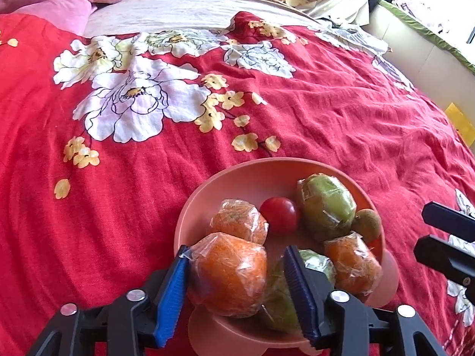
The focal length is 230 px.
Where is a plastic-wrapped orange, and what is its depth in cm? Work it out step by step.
Pixel: (227, 265)
Edge pixels: (192, 273), (265, 275)
Apparent span = sqrt((265 - 192)^2 + (275 - 273)^2) = 73 px
Actual span: about 3.4 cm
Depth = focal length * actual span / apparent span = 230 * 3.4 / 73 = 10.7 cm
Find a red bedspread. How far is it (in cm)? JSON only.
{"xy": [73, 147], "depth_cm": 16.7}
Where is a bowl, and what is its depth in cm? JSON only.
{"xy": [227, 342], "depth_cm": 11.3}
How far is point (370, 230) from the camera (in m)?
0.15
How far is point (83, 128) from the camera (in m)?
0.18
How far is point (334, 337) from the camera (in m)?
0.06
